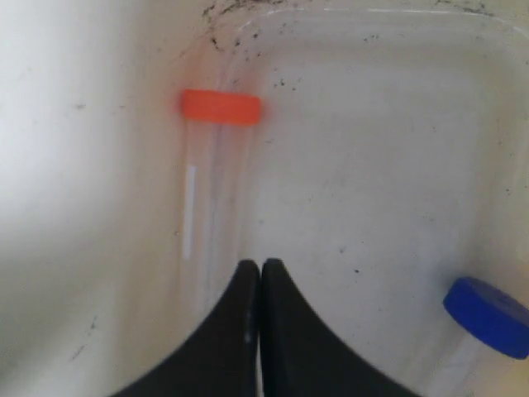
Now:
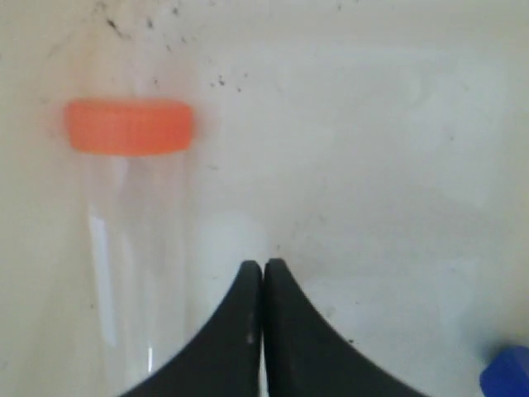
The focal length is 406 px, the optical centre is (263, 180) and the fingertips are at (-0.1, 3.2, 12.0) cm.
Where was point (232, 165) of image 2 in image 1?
[285, 139]
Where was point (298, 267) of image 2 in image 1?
[321, 214]
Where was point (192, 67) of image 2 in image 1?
[263, 73]
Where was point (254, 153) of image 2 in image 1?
[301, 132]
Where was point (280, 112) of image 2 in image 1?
[321, 105]
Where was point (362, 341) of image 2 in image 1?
[363, 270]
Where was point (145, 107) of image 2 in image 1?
[231, 95]
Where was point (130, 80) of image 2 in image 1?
[219, 79]
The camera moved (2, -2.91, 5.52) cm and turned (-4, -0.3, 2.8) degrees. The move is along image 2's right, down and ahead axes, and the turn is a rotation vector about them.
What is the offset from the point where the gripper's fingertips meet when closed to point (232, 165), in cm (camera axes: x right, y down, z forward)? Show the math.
Match in image 1: (285, 139)
Lens distortion: small
Without the rotation = (285, 139) rotated by (4, 0.3, -2.8) degrees = (285, 109)
Disparity in y = 109 - 165 = -56 px
Pixels from centre = 109 - 180 = -71 px
Depth = (focal length * move down - pixels from centre * move ahead) / disparity = (406 * (-2.91) - (-71) * 5.52) / (-56) = (-1181.46 - (-391.92)) / (-56) = -789.54 / (-56) = 14.1 cm
Right of the camera = (x - centre x) * depth / focal length = (232 - 263) * 14.1 / 406 = -1.1 cm
Down from the camera = (y - centre y) * depth / focal length = (165 - 180) * 14.1 / 406 = -0.5 cm
Offset = (right, down, depth) - fingertips = (-1.1, -0.5, 14.1) - (-0.1, 3.2, 12.0) = (-1.0, -3.7, 2.1) cm
Between the fingers? no
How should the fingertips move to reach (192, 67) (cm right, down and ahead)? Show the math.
Match in image 1: (263, 73)
Lens distortion: small
Without the rotation = (263, 73) rotated by (4, 0.3, -2.8) degrees = (259, 42)
Disparity in x = 259 - 192 = 67 px
Pixels from centre = 259 - 263 = -4 px
Depth = (focal length * move right - pixels from centre * move ahead) / disparity = (406 * 2 - (-4) * 5.52) / 67 = (812 - (-22.08)) / 67 = 834.08 / 67 = 12.4 cm
Right of the camera = (x - centre x) * depth / focal length = (192 - 263) * 12.4 / 406 = -2.2 cm
Down from the camera = (y - centre y) * depth / focal length = (67 - 180) * 12.4 / 406 = -3.5 cm
Offset = (right, down, depth) - fingertips = (-2.2, -3.5, 12.4) - (-0.1, 3.2, 12.0) = (-2.1, -6.7, 0.4) cm
Between the fingers? no
